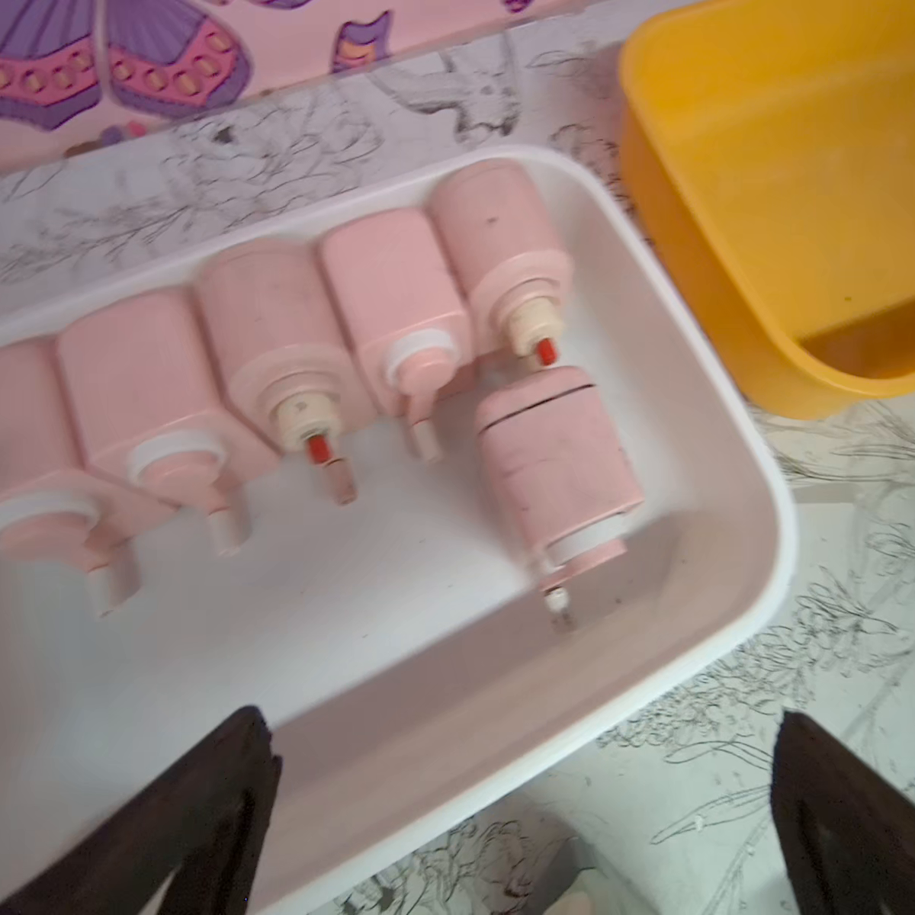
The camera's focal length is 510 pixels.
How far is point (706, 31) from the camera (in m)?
0.303
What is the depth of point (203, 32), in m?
0.330
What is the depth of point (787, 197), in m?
0.345
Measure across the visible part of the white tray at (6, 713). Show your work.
True size ~ 23.9 cm
Edges: (153, 263), (373, 871)
Apparent size = sqrt((373 - 153)**2 + (871 - 263)**2) = 647 px
